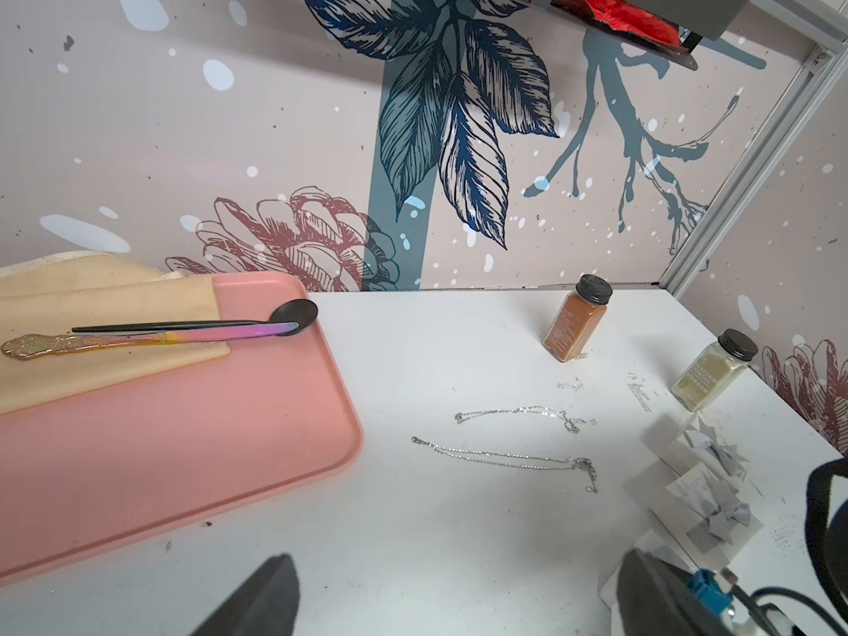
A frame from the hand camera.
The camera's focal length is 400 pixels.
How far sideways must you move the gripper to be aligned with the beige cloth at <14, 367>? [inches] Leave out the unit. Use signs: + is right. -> -13.8
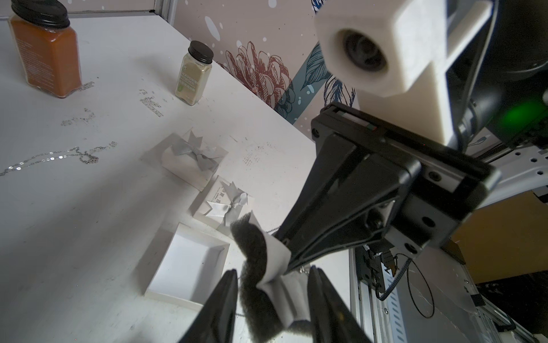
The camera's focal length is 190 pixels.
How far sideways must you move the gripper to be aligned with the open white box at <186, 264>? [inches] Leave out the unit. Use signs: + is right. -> -4.3
